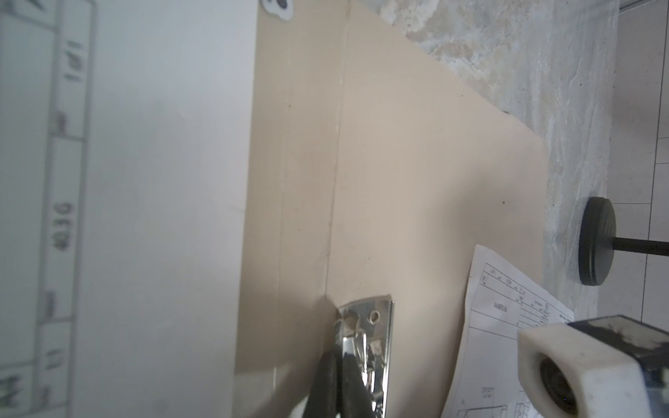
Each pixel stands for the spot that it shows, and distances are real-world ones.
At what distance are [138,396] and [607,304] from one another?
672 millimetres

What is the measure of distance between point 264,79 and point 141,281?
61 mm

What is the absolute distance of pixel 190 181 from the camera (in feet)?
0.221

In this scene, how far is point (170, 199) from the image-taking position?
65mm

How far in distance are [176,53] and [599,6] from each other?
491mm

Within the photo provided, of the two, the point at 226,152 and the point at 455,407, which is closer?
the point at 226,152

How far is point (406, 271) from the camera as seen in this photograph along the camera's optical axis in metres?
0.118

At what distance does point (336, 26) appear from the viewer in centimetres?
9.3

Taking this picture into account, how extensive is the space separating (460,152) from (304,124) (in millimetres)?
100

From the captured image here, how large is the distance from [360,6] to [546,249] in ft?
0.888

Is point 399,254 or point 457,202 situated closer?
point 399,254

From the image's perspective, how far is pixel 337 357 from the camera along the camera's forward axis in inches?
3.43

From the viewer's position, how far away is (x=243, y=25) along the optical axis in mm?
74

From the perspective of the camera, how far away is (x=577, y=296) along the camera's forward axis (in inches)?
12.70

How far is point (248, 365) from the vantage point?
0.253ft

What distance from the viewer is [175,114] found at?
0.214 ft

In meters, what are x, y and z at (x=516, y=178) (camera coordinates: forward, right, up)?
(0.192, 0.137, 0.021)

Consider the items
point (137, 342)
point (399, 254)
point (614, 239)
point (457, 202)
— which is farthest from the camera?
point (614, 239)

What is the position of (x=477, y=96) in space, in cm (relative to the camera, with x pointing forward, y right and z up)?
(15.5, 8.6, 6.3)

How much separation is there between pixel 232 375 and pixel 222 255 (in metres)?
0.034

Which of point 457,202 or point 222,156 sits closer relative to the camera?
point 222,156

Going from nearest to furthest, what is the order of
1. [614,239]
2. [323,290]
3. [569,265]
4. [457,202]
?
[323,290] → [457,202] → [569,265] → [614,239]

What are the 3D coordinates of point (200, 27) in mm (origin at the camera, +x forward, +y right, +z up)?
(68, -35, 44)
